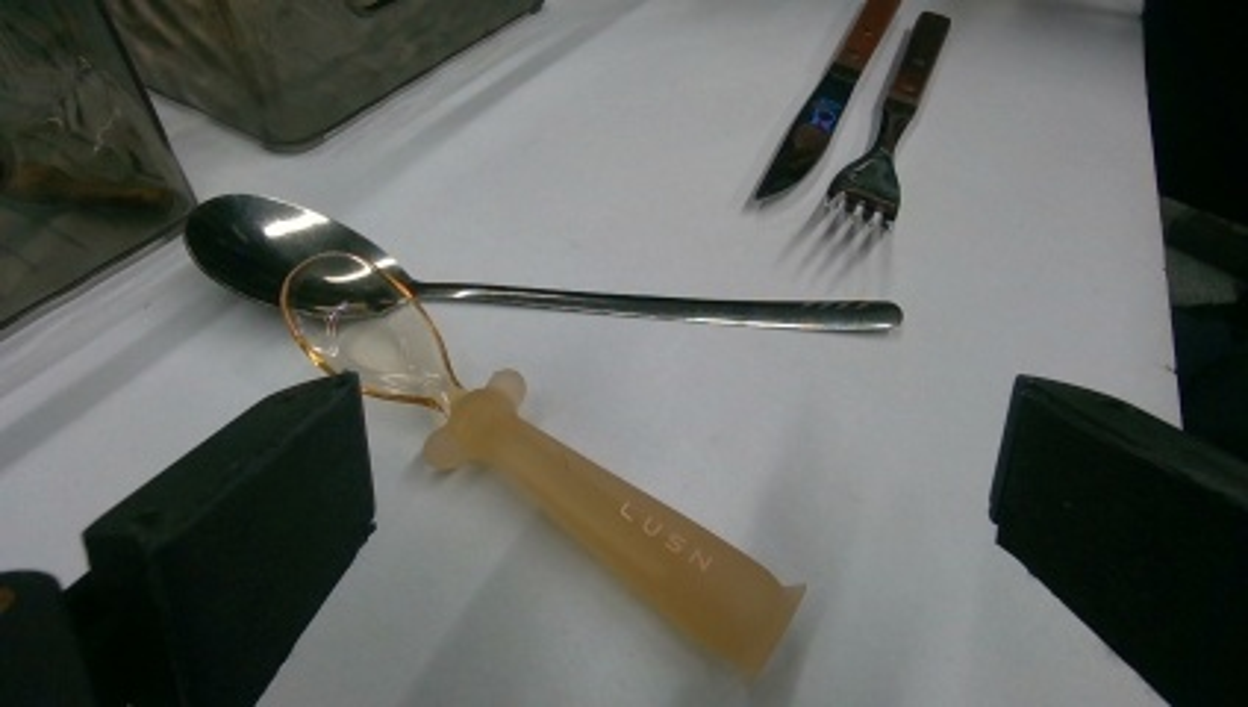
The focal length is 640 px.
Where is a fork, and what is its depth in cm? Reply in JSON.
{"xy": [863, 187], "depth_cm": 21.9}
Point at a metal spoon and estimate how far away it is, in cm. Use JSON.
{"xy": [254, 234], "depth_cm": 14.9}
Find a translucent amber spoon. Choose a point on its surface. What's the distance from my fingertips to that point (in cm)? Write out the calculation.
Where the fingertips would meet: pixel (678, 395), depth: about 11.4 cm
Translucent amber spoon: pixel (357, 319), depth: about 15.6 cm
Forward = object depth - fingertip depth = 15.6 - 11.4 = 4.2 cm
Right of the fingertips: about -7.5 cm
Down from the fingertips: about -1.6 cm
Distance = sqrt(forward^2 + right^2 + down^2) = sqrt(4.2^2 + (-7.5)^2 + (-1.6)^2) = 8.7 cm
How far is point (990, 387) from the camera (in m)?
0.175
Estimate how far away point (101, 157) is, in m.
0.146
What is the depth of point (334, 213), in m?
0.185
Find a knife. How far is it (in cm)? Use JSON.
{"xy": [807, 139], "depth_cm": 23.5}
